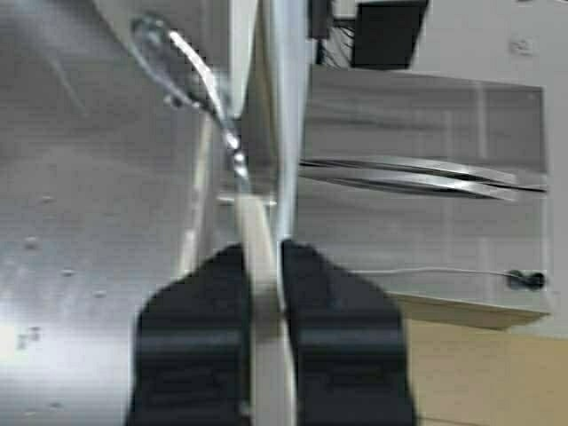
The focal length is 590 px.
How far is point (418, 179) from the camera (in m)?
1.860
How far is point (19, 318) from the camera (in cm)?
28.9
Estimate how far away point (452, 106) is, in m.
1.948
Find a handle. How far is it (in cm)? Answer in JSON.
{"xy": [445, 169], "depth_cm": 184.9}
